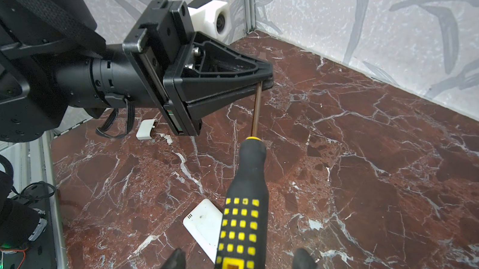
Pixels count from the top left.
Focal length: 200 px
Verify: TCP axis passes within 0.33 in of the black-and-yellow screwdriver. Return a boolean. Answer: false
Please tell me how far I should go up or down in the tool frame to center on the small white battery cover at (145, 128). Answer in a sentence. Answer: Shift 4.1 in down.
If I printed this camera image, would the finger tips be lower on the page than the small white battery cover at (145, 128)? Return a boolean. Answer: True.
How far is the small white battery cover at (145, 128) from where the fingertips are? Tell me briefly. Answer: roughly 17.7 in
